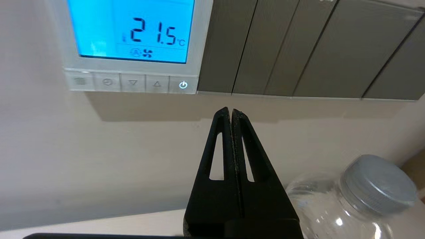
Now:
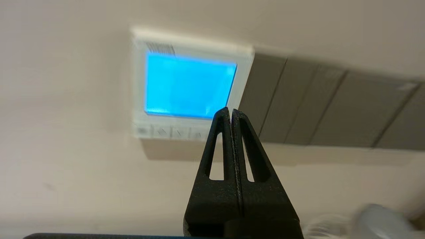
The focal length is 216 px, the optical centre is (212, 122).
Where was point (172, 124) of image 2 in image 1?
[119, 70]
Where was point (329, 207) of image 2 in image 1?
[311, 165]
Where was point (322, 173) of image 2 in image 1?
[305, 129]
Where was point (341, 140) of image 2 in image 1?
[329, 89]
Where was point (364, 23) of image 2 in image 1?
out of view
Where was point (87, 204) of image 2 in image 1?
[40, 175]
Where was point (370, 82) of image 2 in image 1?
[368, 14]
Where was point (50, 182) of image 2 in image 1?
out of view
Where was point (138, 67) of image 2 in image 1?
out of view
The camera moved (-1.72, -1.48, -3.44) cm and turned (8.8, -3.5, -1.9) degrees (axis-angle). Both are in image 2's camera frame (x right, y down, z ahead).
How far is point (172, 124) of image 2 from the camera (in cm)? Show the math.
In image 1: (119, 70)
Lens distortion: small
With the camera's turn undone = (119, 70) rotated by (-8.8, 3.5, 1.9) degrees = (138, 102)
Shift in x = 138 - 172 = -34 px
Pixels from centre = 138 - 212 = -74 px
Depth = (focal length * move right - pixels from centre * move ahead) / shift = (216 * (-1.72) - (-74) * (-3.44)) / (-34) = (-371.52 - 254.56) / (-34) = -626.08 / (-34) = 18.4 cm
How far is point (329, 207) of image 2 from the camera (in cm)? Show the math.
In image 1: (311, 165)
Lens distortion: small
With the camera's turn undone = (311, 165) rotated by (-8.8, 3.5, 1.9) degrees = (330, 207)
Shift in x = 330 - 329 = 1 px, too small to triangulate
Depth by eye: about 33.0 cm
